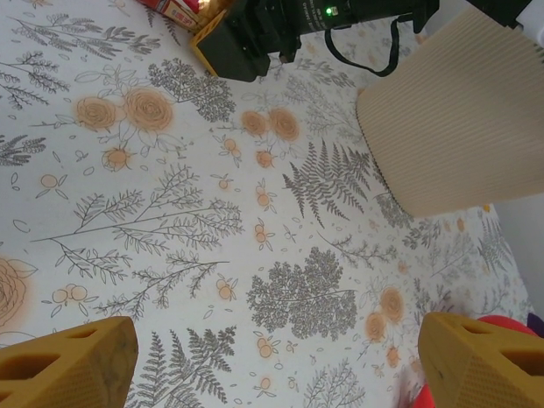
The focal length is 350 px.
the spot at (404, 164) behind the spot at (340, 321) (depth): 8.4 centimeters.
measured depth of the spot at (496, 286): 55.5 centimeters.
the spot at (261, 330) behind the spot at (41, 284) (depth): 7.8 centimeters.
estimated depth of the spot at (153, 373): 23.2 centimeters.
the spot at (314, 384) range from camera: 30.2 centimeters.
